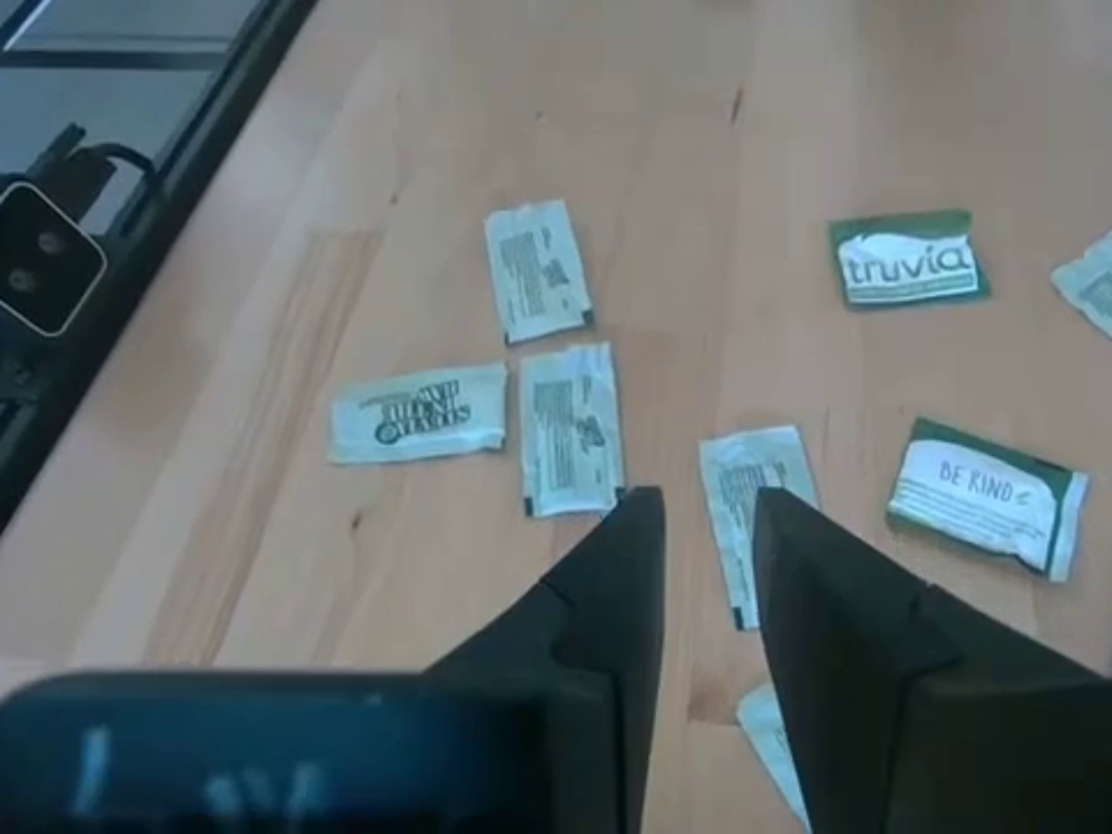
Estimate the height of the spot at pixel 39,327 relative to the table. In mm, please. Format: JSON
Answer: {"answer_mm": 22}
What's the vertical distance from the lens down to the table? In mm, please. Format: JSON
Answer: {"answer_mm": 217}
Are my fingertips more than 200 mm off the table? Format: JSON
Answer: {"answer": false}
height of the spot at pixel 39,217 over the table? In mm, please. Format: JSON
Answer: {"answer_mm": 42}
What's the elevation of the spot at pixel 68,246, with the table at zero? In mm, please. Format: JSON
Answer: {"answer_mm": 29}
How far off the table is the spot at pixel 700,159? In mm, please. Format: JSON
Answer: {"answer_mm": 0}
